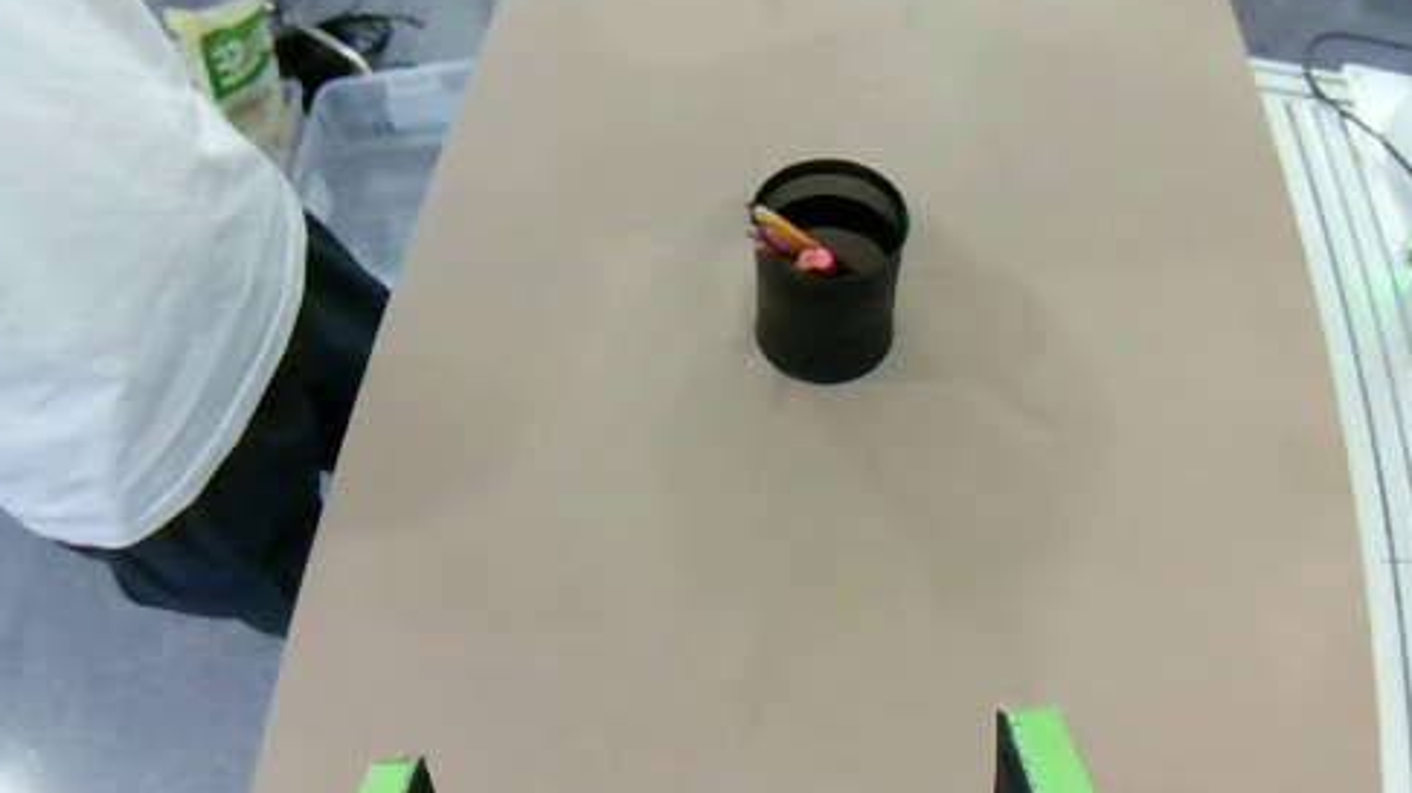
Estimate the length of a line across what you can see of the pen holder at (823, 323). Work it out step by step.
True size ≈ 12.3 cm
Edge pixels: (830, 161), (830, 381)
Size in pixels = 381 - 161 = 220 px
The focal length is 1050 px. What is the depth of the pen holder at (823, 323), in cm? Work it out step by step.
Depth = focal length * true size / size in pixels = 1050 * 12.3 / 220 = 58.7 cm
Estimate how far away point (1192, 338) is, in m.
0.597
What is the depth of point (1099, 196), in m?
0.651
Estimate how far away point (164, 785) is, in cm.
144.7
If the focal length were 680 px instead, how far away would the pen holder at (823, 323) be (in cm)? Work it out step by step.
Depth = focal length * true size / size in pixels = 680 * 12.3 / 220 = 38.0 cm
